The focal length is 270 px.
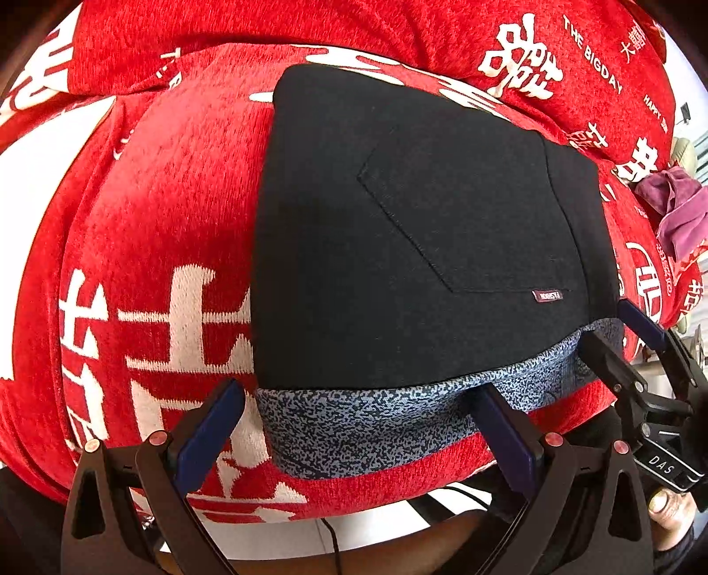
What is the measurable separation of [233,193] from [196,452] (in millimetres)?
143

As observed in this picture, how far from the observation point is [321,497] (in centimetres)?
13.4

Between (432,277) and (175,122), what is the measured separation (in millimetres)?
259

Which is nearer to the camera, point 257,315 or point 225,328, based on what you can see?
point 257,315

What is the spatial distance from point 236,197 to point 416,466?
0.202 meters

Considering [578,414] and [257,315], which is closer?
[257,315]

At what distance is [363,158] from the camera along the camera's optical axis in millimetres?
112

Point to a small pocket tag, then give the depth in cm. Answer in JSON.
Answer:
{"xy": [548, 295], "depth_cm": 11.1}

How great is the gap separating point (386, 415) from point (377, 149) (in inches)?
4.52

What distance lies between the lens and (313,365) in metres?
0.092

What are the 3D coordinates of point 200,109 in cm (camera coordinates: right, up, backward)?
(-14.5, 17.8, -17.7)

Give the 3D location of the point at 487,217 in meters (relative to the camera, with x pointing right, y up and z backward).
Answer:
(0.062, 0.040, -0.115)

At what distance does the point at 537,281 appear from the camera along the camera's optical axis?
0.112 metres

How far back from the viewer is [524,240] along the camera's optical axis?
11.7 cm

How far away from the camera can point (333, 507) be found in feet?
0.459

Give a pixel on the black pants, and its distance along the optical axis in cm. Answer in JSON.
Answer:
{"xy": [421, 230], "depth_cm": 10.7}

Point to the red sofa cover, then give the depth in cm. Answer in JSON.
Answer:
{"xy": [146, 248], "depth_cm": 12.7}

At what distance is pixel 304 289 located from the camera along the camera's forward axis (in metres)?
0.099

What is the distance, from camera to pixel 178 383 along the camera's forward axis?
116 mm
